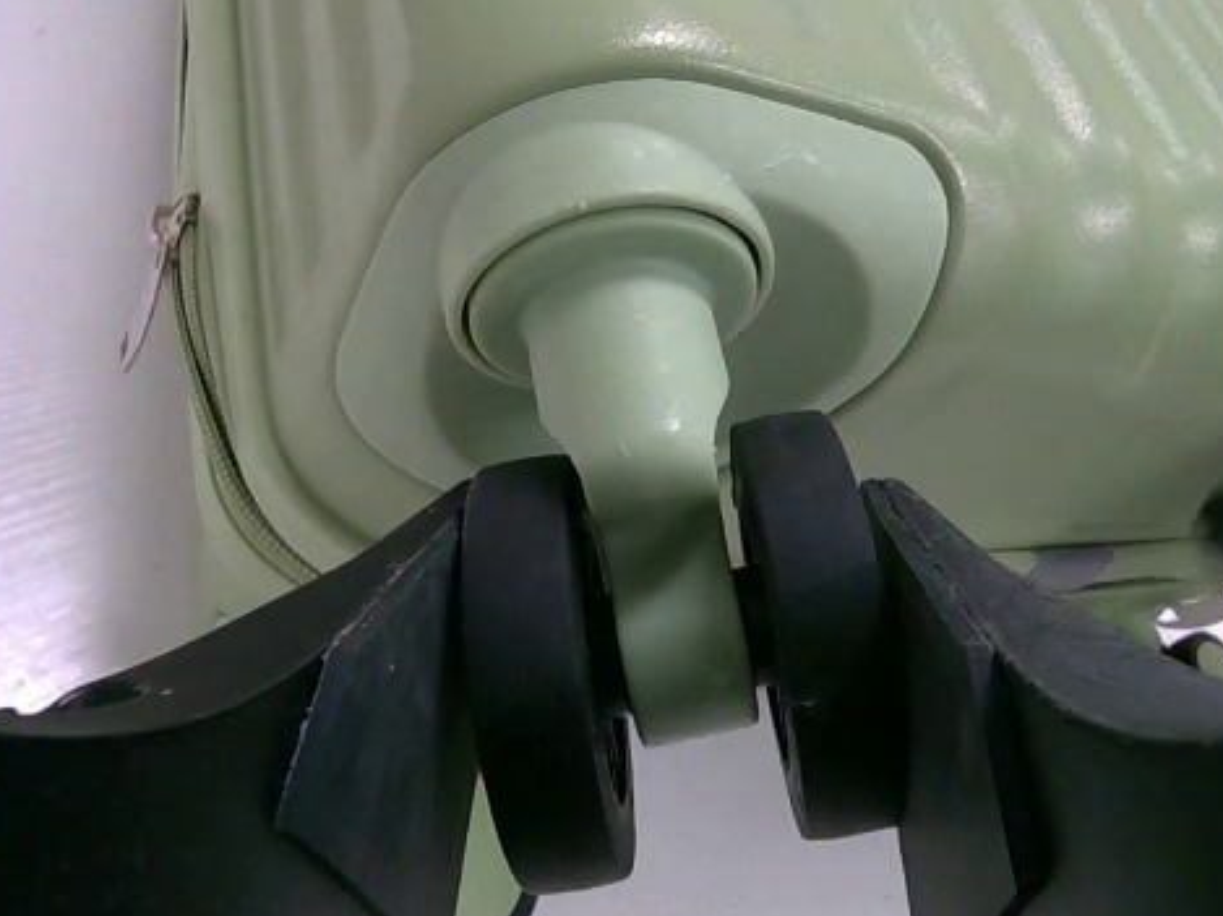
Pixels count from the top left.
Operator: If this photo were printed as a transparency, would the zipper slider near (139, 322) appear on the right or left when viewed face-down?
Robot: Right.
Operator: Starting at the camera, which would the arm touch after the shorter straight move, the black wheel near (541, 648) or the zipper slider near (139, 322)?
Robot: The black wheel.
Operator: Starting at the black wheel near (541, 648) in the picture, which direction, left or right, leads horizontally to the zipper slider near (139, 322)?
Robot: Left.
